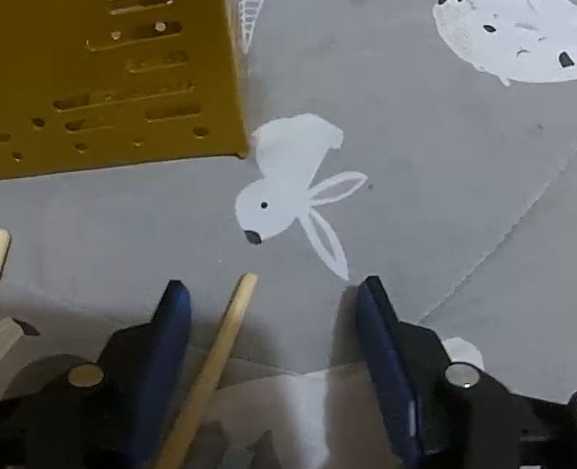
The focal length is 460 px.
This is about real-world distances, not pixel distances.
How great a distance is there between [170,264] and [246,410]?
1.97 inches

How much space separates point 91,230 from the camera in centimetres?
14.3

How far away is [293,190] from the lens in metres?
0.15

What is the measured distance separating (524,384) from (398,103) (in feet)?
0.36

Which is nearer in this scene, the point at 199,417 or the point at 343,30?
the point at 199,417

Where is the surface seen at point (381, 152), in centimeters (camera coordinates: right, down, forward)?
(3.2, -2.8, 15.4)

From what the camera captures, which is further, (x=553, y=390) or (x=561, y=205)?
(x=561, y=205)

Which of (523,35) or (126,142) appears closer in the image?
(126,142)

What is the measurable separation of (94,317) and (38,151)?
0.226 ft

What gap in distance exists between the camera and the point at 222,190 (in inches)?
5.88

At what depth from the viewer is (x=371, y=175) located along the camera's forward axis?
14.9cm

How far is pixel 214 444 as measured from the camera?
107mm

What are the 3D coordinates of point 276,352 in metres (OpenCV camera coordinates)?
(-0.003, 0.032, 0.120)

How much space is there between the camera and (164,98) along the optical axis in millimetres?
137

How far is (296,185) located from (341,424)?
76 mm

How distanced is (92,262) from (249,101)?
8.5 cm

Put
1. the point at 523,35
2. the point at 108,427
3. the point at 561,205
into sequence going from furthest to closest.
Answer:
the point at 523,35 > the point at 561,205 > the point at 108,427

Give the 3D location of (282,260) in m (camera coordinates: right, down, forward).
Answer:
(-0.002, 0.008, 0.134)

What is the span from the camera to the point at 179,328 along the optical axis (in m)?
0.11

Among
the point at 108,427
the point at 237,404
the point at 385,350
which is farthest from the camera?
the point at 237,404

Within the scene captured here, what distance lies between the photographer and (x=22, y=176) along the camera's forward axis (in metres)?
0.16

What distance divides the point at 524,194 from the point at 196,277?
0.361 feet

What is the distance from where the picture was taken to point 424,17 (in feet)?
0.65
